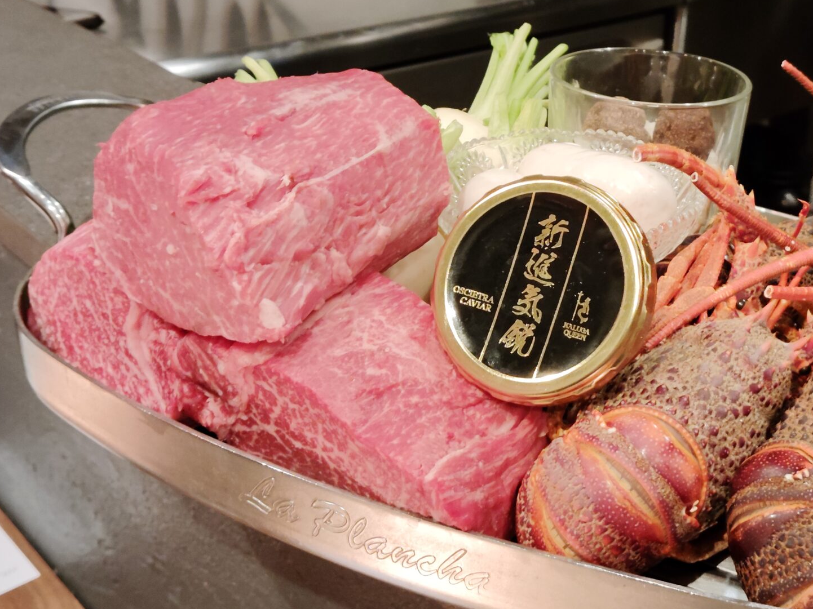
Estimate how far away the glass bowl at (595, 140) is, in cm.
65.5
